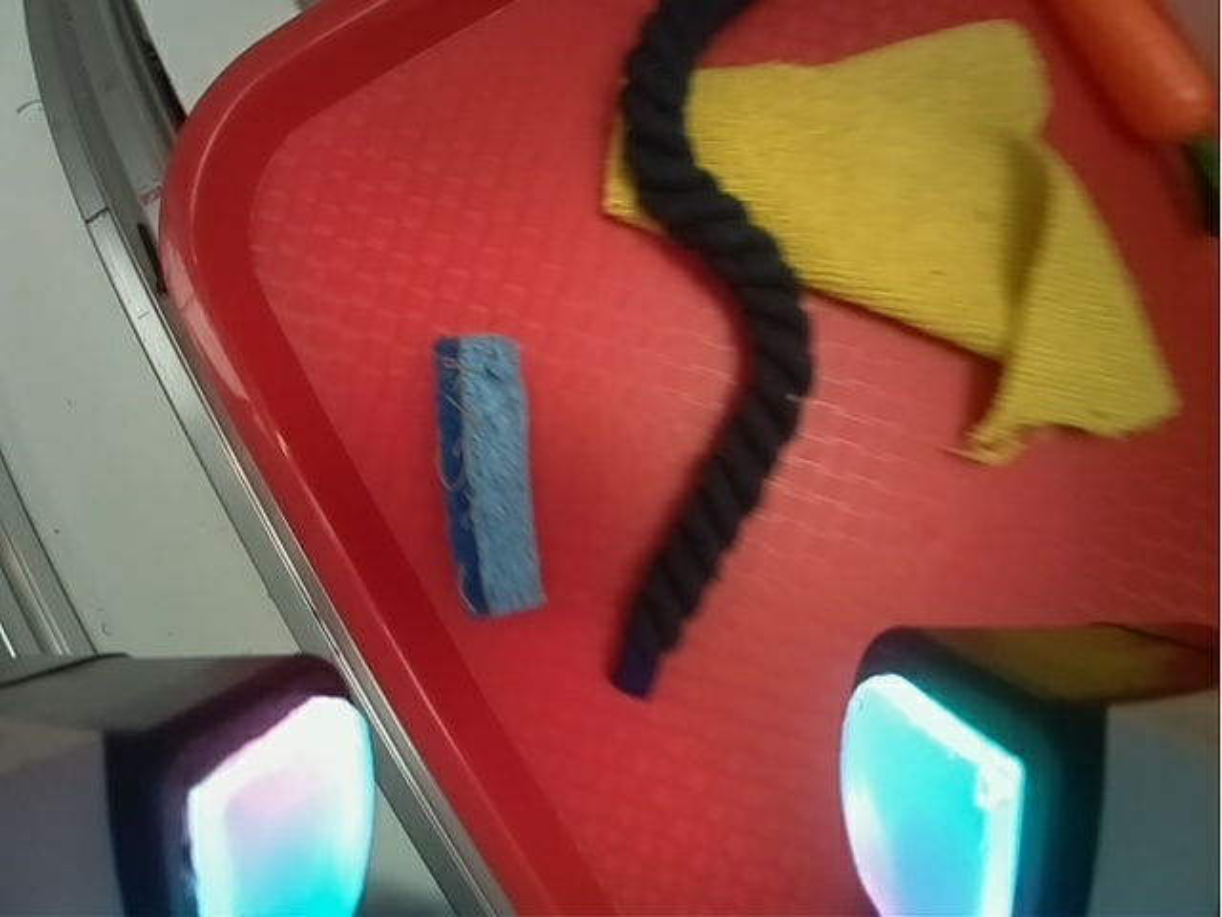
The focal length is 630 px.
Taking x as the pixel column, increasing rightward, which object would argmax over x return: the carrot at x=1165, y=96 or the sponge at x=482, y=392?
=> the carrot
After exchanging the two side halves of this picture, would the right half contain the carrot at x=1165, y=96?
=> no
